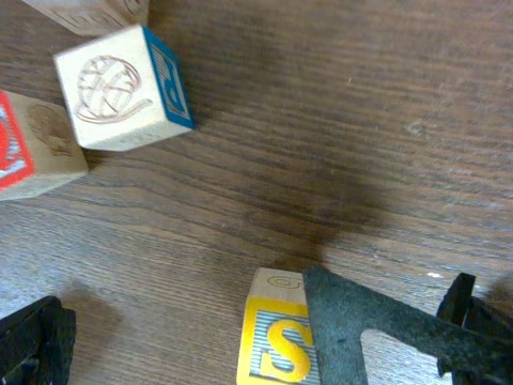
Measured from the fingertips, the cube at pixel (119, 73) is 81 millimeters away.
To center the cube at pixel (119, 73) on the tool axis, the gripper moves 37 millimeters left and 60 millimeters up.
